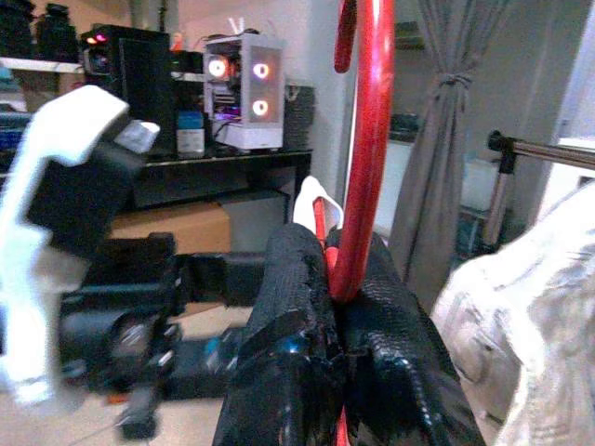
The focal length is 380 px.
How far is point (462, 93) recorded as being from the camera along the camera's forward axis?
47.57 inches

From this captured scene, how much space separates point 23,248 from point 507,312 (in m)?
0.41

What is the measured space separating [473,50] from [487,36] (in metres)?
0.05

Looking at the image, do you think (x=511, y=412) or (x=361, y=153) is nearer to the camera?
(x=361, y=153)

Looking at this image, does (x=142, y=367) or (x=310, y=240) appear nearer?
(x=310, y=240)

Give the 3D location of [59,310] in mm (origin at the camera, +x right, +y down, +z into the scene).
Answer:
(-77, 30, 122)

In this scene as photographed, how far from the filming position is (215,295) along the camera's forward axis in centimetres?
18.4

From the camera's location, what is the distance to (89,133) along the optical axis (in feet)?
0.36

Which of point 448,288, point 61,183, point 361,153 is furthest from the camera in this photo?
point 448,288

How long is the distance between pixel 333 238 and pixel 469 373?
0.50 meters

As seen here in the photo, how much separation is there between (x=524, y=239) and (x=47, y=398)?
508 mm

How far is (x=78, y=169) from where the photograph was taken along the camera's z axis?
109 mm

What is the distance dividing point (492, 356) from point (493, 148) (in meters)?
0.46

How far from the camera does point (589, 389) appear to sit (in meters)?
0.48

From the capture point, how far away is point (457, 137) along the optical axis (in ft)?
4.00

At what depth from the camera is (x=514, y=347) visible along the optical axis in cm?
36.3

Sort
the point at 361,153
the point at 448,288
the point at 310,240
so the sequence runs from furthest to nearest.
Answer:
1. the point at 448,288
2. the point at 310,240
3. the point at 361,153

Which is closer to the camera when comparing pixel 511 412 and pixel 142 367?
pixel 142 367

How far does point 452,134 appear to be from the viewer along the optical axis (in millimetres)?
1229

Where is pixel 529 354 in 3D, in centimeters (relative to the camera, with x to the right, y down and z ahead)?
(22.5, 13.1, 35.8)

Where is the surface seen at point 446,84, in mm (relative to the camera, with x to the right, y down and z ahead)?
(496, -438, 1222)

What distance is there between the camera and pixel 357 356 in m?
0.06

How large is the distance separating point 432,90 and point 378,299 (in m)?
1.36
